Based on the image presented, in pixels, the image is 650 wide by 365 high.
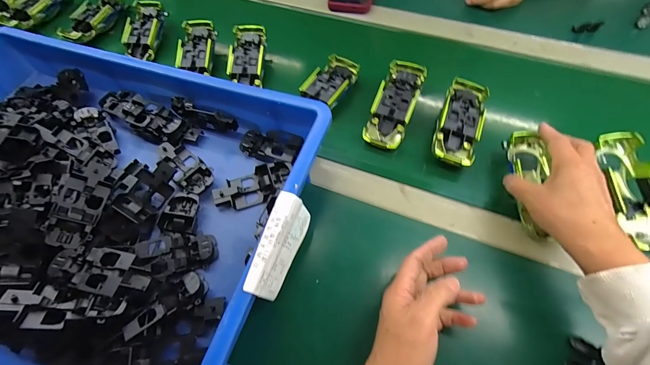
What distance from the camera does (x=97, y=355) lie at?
29.2 centimetres

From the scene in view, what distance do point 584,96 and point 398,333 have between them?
27.15 inches

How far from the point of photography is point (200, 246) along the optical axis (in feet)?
1.145

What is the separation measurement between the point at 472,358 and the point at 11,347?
1.585 ft

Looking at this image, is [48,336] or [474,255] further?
[474,255]

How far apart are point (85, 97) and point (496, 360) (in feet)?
2.182

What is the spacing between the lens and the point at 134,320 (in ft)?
0.980

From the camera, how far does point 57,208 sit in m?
0.335

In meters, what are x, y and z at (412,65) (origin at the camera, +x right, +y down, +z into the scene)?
(0.126, -0.170, 0.454)

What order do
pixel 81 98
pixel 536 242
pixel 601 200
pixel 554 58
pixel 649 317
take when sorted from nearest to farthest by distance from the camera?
pixel 649 317
pixel 601 200
pixel 536 242
pixel 81 98
pixel 554 58

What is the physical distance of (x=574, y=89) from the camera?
665mm

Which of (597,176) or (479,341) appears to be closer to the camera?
(597,176)

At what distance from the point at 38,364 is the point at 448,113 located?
1.727ft

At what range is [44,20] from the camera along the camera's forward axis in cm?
61.7

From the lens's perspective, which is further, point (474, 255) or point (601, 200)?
point (474, 255)

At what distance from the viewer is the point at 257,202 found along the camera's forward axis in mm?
390

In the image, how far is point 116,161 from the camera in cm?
41.2

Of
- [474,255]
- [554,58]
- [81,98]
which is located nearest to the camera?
[474,255]

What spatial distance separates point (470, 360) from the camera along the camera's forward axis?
1.264ft

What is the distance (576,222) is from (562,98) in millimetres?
549

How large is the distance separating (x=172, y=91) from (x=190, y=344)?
12.68 inches

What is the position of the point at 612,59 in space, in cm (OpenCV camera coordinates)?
(45.9, -19.7, 50.6)

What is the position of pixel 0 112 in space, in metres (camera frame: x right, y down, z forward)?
(-0.412, -0.089, 0.390)
